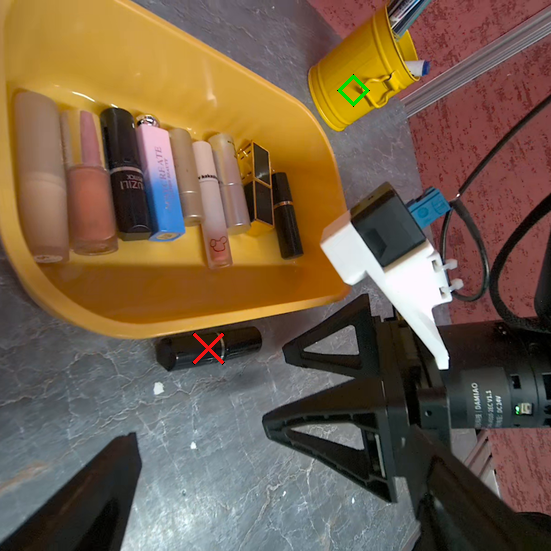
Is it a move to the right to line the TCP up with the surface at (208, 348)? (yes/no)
no

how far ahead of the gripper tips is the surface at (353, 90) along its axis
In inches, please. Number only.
15.3

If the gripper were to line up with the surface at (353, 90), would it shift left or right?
right

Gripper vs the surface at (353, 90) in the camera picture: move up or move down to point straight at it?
up

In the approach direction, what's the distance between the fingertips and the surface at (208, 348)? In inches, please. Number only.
3.8

